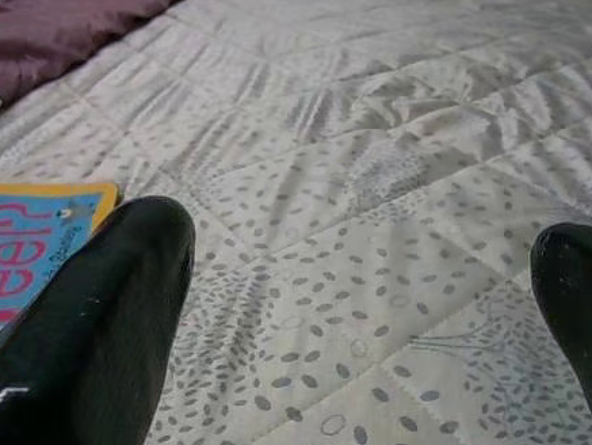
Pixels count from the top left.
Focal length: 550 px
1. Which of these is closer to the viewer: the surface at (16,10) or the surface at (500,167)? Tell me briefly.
The surface at (500,167).
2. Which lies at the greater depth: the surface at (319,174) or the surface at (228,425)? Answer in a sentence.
My answer is the surface at (319,174).
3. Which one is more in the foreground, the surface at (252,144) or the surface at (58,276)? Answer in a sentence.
The surface at (58,276) sits closer.
